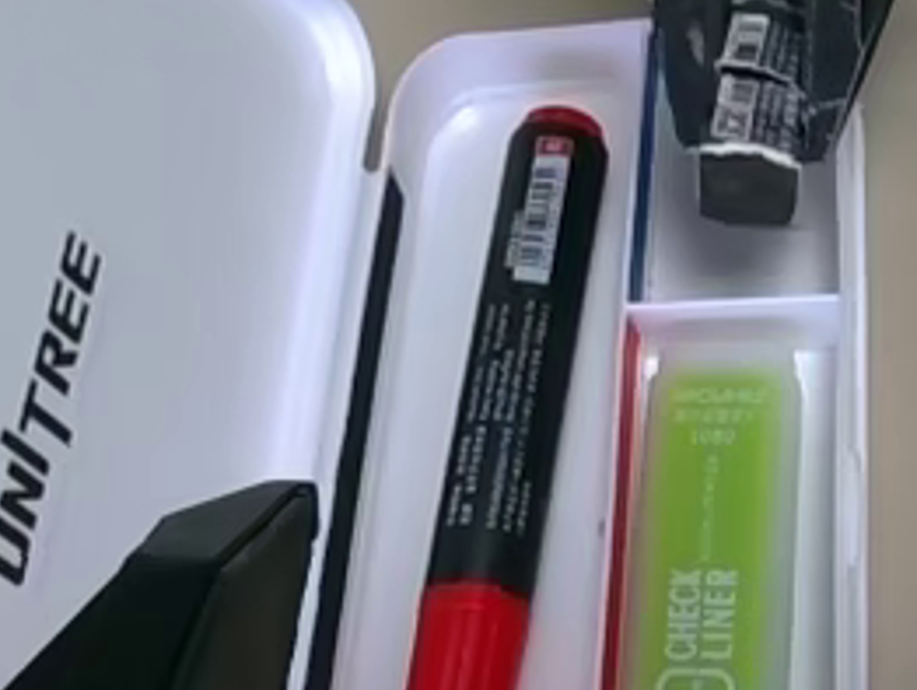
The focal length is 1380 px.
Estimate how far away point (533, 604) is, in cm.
21.8
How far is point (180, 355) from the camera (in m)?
0.213
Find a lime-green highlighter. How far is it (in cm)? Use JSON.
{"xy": [708, 677], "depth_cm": 20.0}
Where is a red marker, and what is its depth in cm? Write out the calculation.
Position in the image: (491, 506)
Opposite edges: (453, 452), (553, 469)
Size in the image = √((553 − 453)² + (469 − 452)²) = 101 px
True size ≈ 1.6 cm
Depth = focal length × true size ÷ size in the image = 1380 × 1.6 ÷ 101 = 21.9 cm
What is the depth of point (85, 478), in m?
0.196
